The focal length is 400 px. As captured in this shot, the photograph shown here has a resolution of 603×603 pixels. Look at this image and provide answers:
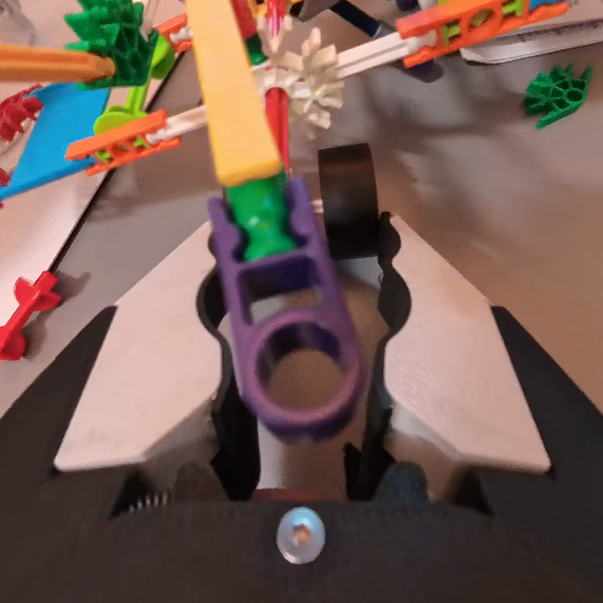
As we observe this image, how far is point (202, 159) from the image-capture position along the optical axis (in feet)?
0.632

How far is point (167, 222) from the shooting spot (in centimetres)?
18.6

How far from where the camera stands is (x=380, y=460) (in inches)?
5.67

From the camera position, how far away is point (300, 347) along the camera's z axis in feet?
0.300

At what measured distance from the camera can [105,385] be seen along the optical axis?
0.075 meters

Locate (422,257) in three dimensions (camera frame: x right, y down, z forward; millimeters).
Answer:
(33, -13, 107)

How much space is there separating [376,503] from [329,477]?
3.97 inches

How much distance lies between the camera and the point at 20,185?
0.437ft

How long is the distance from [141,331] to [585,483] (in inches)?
3.23

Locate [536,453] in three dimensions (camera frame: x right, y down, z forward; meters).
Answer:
(0.037, 0.023, 0.065)

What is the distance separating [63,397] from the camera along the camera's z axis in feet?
0.241

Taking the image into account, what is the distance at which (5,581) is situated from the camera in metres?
0.053

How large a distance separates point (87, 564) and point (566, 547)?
0.195ft

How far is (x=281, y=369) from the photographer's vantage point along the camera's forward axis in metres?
0.162

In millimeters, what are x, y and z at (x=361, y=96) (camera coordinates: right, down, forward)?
(30, -104, 188)

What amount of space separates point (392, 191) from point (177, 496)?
15.0 centimetres
